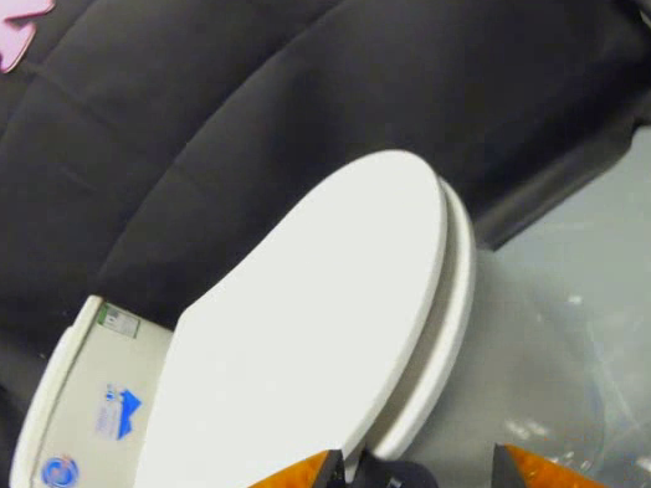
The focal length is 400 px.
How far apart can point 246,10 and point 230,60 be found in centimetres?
10.9

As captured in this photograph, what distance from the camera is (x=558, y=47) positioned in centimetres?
57.9

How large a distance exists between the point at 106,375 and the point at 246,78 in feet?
1.914

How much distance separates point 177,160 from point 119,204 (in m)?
0.176

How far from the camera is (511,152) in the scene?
0.705 meters

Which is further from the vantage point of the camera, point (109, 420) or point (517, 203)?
point (517, 203)

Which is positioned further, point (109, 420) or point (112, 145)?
point (112, 145)

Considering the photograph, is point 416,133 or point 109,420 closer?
point 109,420

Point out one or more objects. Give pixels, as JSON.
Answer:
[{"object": "bowl", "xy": [517, 371]}, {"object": "white toilet lid", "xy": [306, 334]}, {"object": "white tank", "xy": [87, 421]}]

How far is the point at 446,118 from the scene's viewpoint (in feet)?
2.225

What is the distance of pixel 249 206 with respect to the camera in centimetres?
78.4

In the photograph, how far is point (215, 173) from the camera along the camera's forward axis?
0.743m

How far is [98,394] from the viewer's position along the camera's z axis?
0.455m

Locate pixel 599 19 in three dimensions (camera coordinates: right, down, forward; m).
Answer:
(0.488, -0.539, 0.523)

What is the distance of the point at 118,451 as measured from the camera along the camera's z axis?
0.401 metres

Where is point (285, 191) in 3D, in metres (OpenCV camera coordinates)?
(-0.081, -0.115, 0.769)

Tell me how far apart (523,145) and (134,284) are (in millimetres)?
927

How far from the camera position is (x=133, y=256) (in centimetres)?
83.9
